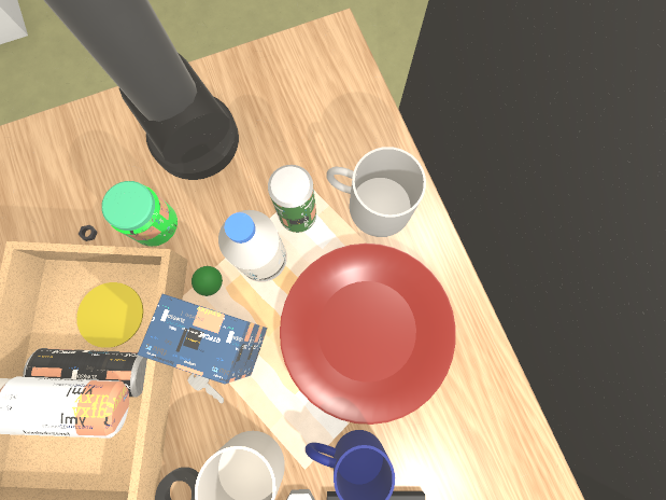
Distance from camera: which is greater, the plate at (367, 333) or pixel (558, 261)?
Pixel (558, 261)
What's the difference between how far pixel (19, 294) is and how far the jar at (54, 407) is from the camera?
8.6cm
how far away is the jar at (54, 407) from the plate at (367, 333)
36.9cm
What's the as-the-crow-flies distance from pixel (19, 294) to the can at (88, 366)?
13.4cm
Find the distance between the can at (88, 366) and the camera.
61.2cm
Work out how far pixel (189, 387) is from the camera's viewpoint.
66.1cm
the depth at pixel (401, 417)?
63.0cm
Report the depth value at pixel (243, 361).
56.7cm
